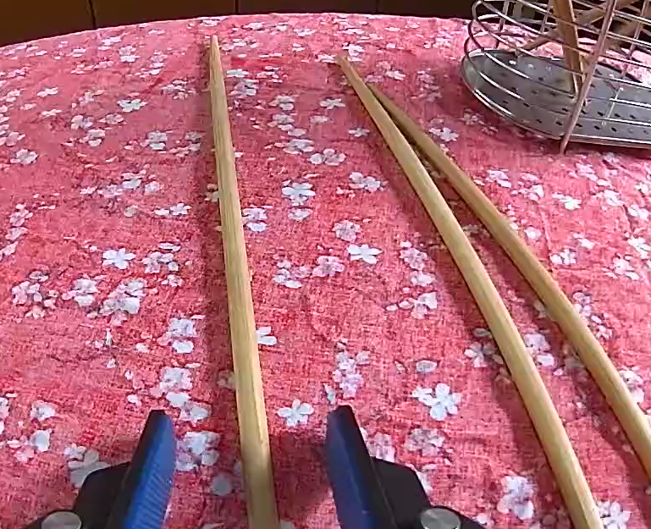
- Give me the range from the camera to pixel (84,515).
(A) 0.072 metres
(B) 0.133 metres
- (A)
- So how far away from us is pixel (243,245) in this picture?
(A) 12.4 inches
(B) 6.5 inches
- (B)
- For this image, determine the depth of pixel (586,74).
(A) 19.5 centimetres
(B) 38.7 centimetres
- (A)
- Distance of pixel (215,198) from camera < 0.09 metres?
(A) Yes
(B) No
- (B)
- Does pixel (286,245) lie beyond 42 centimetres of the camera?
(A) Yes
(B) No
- (B)
